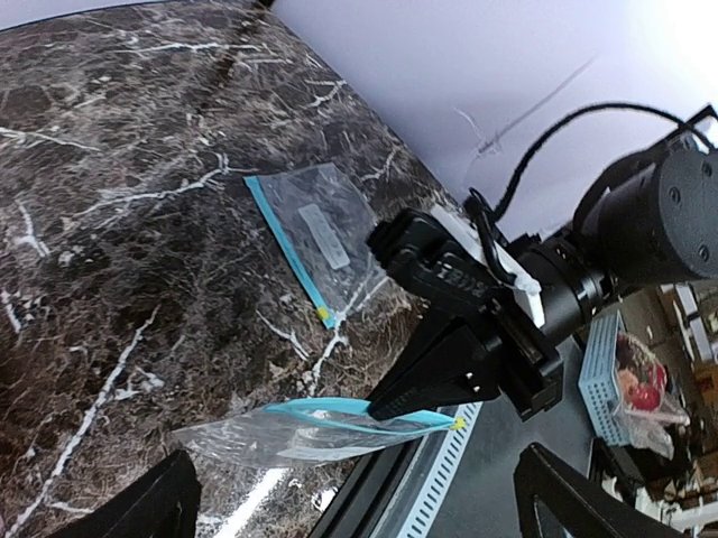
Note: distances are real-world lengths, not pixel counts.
The point at (491, 158) from the point at (203, 61), distance?

I get 0.564 m.

From where the camera stands, is the point at (565, 146) or the point at (497, 493) closer?

The point at (497, 493) is nearer the lens.

What's the straight distance from the point at (258, 369) over to the point at (381, 138)?

About 0.488 m, straight-line.

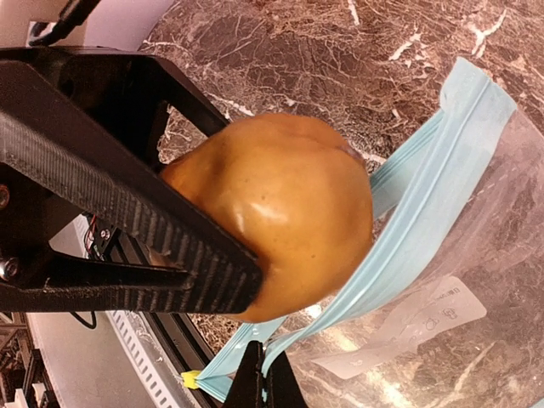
The point at (417, 81) from the point at (106, 388), distance?

I get 0.523 m.

From where the camera stands, is the point at (415, 70) or the point at (489, 340) closer?

The point at (489, 340) is nearer the lens.

What's the straight distance from the point at (80, 101) over to the point at (495, 42)?

About 0.279 m, straight-line.

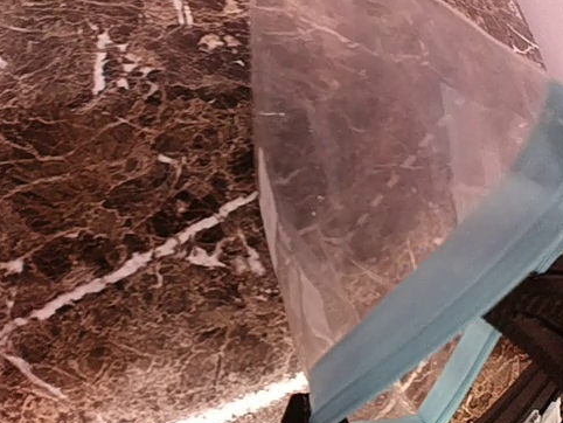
The point at (84, 337) from the point at (78, 0), distance?

I get 0.183 m.

From where the camera stands, is the point at (167, 310) or the point at (353, 193) closer?

The point at (167, 310) is nearer the lens.

What's the straight distance from the point at (67, 319) over to the point at (87, 110)?

About 0.104 m, straight-line.

